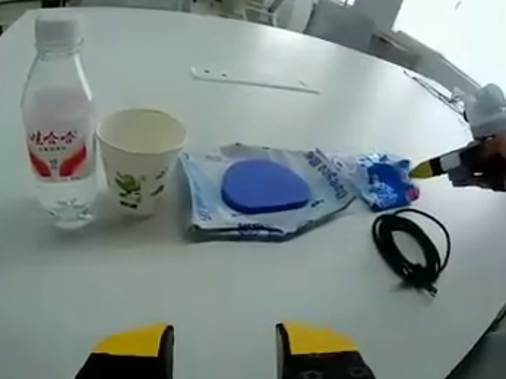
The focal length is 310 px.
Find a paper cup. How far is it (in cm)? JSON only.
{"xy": [139, 157], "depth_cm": 22.2}
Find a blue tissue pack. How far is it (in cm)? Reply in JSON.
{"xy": [382, 180], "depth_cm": 41.3}
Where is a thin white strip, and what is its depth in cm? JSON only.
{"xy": [253, 78], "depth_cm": 60.3}
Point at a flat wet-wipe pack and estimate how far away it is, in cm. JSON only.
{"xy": [261, 189], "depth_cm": 33.1}
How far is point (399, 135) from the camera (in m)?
0.61
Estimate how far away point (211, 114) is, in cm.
44.7
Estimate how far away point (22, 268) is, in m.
0.20
